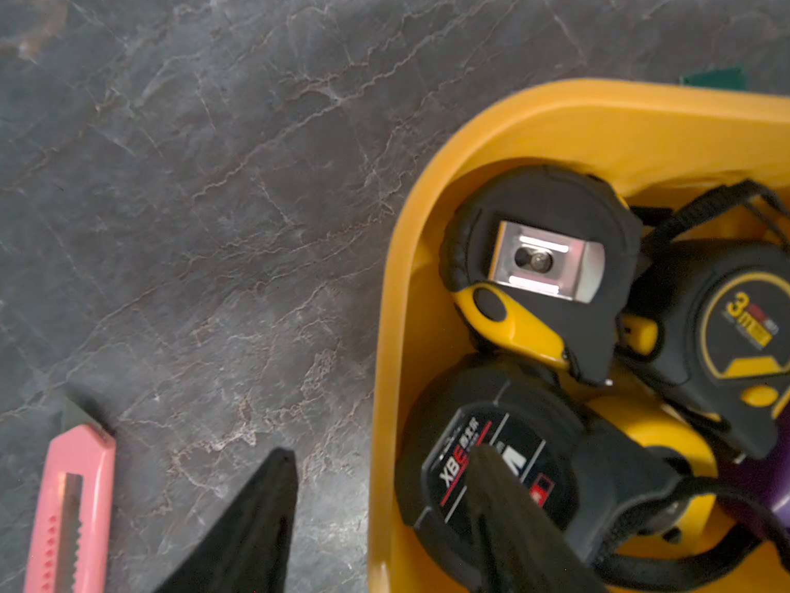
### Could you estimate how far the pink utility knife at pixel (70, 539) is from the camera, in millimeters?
137 millimeters

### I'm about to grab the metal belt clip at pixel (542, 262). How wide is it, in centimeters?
1.9 centimeters

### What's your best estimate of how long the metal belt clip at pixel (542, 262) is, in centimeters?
3.5 centimeters

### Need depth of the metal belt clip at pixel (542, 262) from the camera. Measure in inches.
4.4 inches

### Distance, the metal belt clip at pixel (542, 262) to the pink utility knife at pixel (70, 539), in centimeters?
20.4 centimeters

